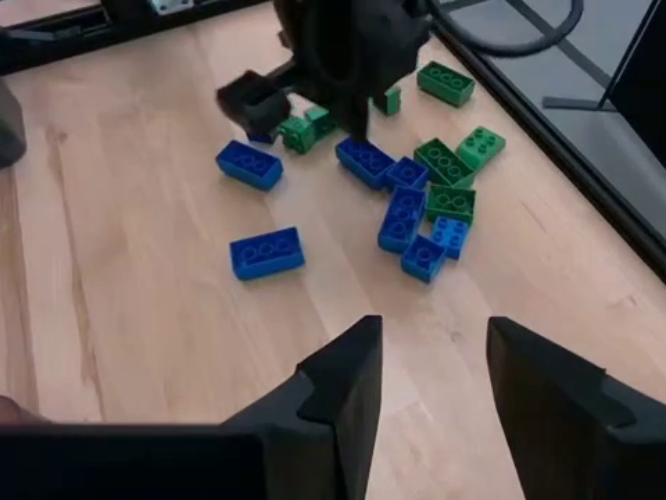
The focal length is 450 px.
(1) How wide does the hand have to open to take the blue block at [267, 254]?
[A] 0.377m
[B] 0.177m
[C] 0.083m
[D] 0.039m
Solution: D
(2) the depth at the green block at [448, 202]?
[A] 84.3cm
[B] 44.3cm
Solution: B
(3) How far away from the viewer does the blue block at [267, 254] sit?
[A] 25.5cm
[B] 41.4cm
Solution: B
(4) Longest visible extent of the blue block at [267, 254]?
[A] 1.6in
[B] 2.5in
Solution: B
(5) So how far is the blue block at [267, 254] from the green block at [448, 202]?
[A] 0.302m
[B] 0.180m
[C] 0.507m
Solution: B
